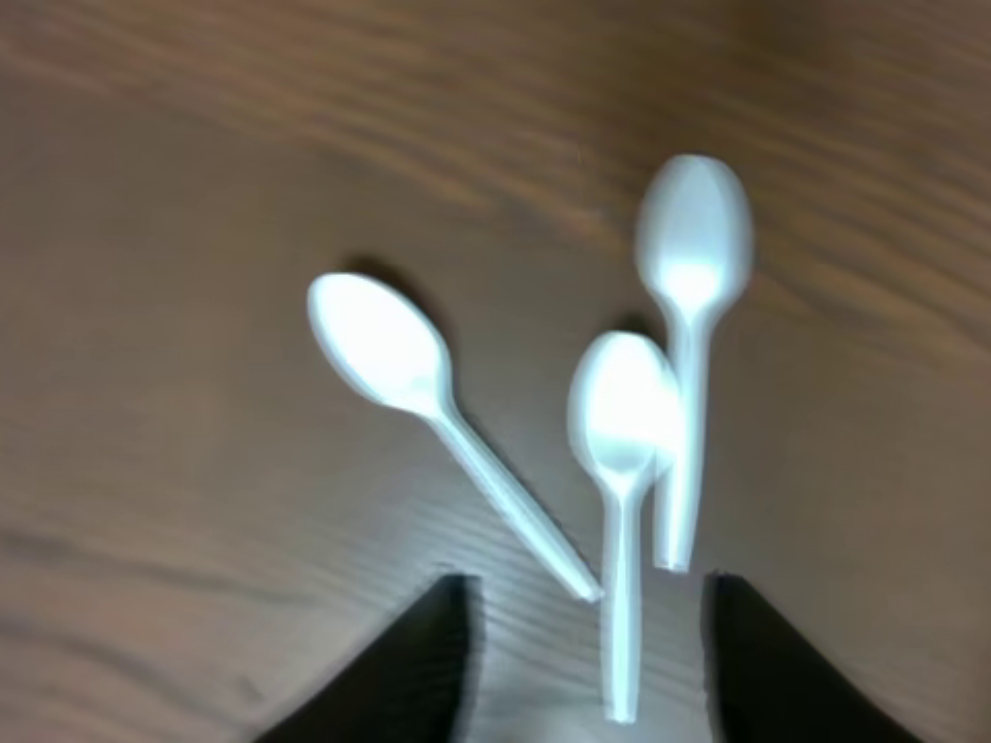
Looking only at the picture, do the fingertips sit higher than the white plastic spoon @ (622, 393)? No.
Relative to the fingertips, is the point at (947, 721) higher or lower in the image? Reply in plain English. In the image, the point at (947, 721) appears lower than the fingertips.
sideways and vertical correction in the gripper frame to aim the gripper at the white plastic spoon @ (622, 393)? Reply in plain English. To center the white plastic spoon @ (622, 393) on the tool axis, the gripper moves 1.6cm to the right and 5.3cm down.
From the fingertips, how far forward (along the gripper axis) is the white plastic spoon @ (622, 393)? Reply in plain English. Depth-wise, along the approach, the white plastic spoon @ (622, 393) lies in front of the fingers by 16.7cm.
